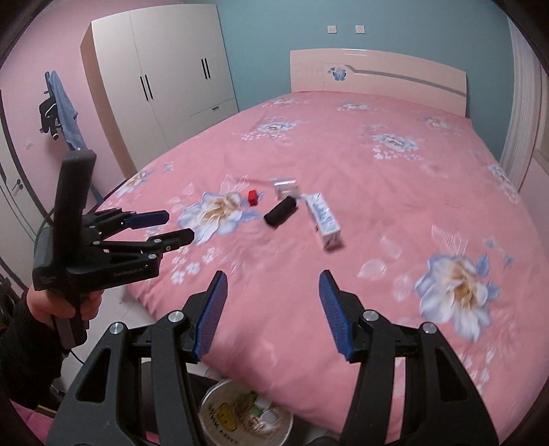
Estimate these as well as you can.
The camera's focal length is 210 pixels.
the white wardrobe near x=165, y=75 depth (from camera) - 1502 millimeters
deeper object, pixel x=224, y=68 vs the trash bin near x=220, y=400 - Pixel x=224, y=68
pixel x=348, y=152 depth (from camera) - 705 millimeters
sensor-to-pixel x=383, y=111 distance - 1133 millimeters
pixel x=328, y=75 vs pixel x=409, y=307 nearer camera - Pixel x=409, y=307
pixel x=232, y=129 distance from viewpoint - 1084 millimeters
